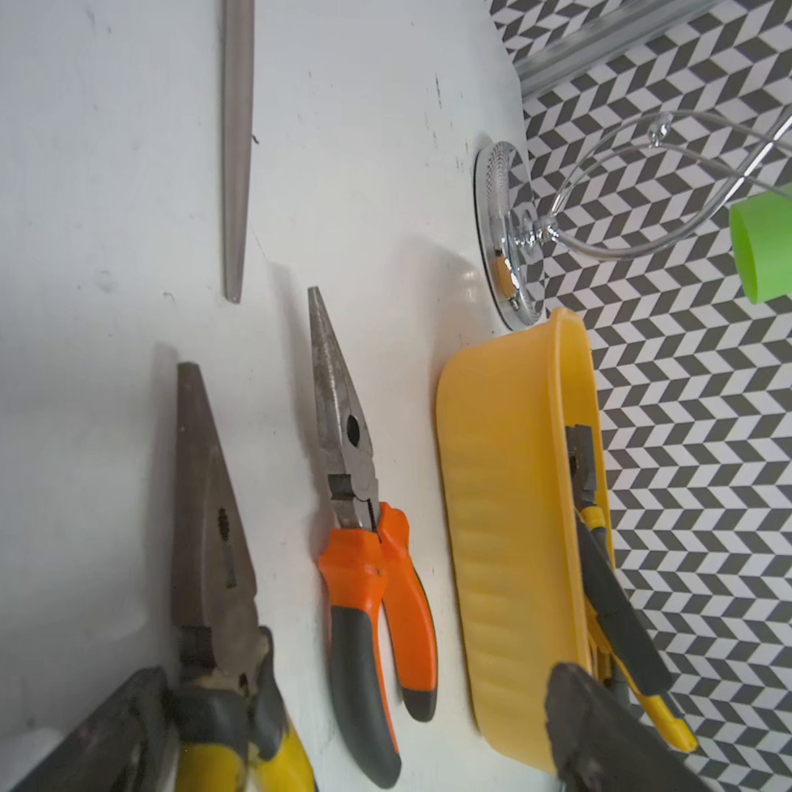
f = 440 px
Looking at the image, is the yellow handle seen at (202, 763) situated on the gripper's left or right?
left

Sideways move to line up with the orange-handled pliers, please. I need it in millimeters.
10mm right

What's the remaining forward stroke to the orange-handled pliers (millimeters)?
51mm

